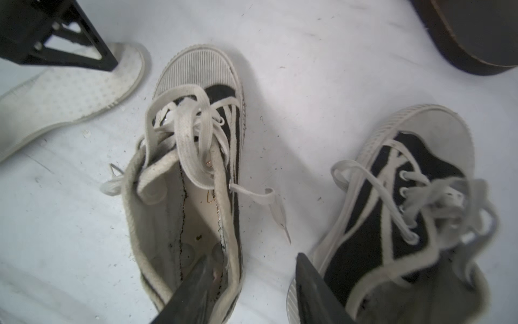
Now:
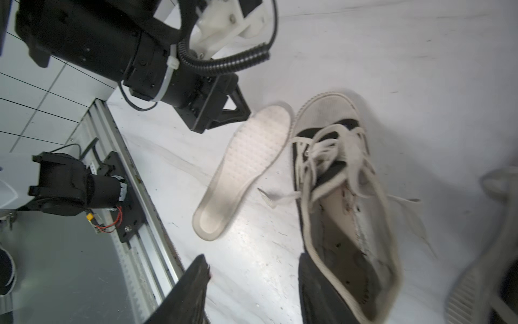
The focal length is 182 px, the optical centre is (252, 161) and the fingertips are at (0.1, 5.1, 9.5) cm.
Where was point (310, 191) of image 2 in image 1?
[135, 175]
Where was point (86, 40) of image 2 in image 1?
out of view
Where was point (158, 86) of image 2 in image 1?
out of view
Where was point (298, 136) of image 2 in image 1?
[158, 95]
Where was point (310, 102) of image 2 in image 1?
[183, 52]
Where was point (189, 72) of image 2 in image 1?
out of view
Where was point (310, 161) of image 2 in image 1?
[146, 131]
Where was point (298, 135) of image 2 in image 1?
[159, 94]
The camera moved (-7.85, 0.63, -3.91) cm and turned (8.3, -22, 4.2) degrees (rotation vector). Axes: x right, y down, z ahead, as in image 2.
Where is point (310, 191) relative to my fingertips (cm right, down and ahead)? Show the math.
Match in image 1: (135, 175)
Lens distortion: small
Corrected for the turn = (135, 175) rotated by (-8.3, 22, -4.2) degrees = (218, 203)
Parallax in x = 218 - 310 = -92 px
Pixels from centre = 218 - 252 = -34 px
Depth = (focal length * move right - pixels from centre * move ahead) / parallax = (182 * (-7.85) - (-34) * (-3.91)) / (-92) = (-1428.7 - 132.94) / (-92) = -1561.64 / (-92) = 17.0 cm
Right of the camera ≈ 5.5 cm
Down from the camera ≈ 2.6 cm
Offset = (right, down, depth) - fingertips = (5.5, 2.6, 17.0) - (0.1, 5.1, 9.5) = (5.4, -2.5, 7.5) cm
Is that point where the fingertips would close? no
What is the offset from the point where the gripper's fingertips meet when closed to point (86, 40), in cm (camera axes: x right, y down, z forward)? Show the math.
Match in image 1: out of view, so can't triangulate
Depth by eye ≈ 13.4 cm
Right of the camera ≈ -12.3 cm
Down from the camera ≈ -8.3 cm
Offset = (right, down, depth) - fingertips = (-12.3, -8.3, 13.4) - (0.1, 5.1, 9.5) = (-12.4, -13.4, 3.9) cm
Is that point where the fingertips would close? no
